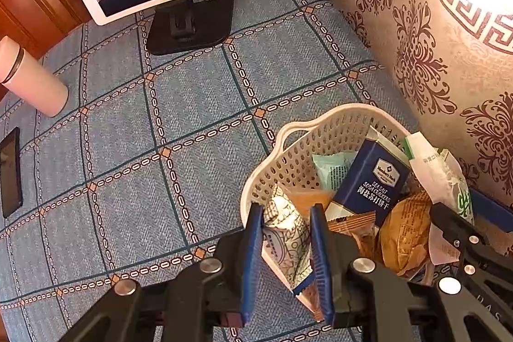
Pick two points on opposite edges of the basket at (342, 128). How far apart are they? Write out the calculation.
Actual span ≈ 14.3 cm
Opposite edges: (244, 184), (387, 114)
Apparent span = √((387 - 244)² + (184 - 114)²) = 159 px
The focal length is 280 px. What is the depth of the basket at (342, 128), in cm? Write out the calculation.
Depth = focal length · actual span / apparent span = 280 · 14.3 / 159 = 25.2 cm
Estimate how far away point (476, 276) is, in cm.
11.1
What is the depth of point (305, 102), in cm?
33.7
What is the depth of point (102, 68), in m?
0.385
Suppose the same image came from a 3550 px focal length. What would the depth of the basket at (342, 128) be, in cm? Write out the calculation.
Depth = focal length · actual span / apparent span = 3550 · 14.3 / 159 = 319.3 cm
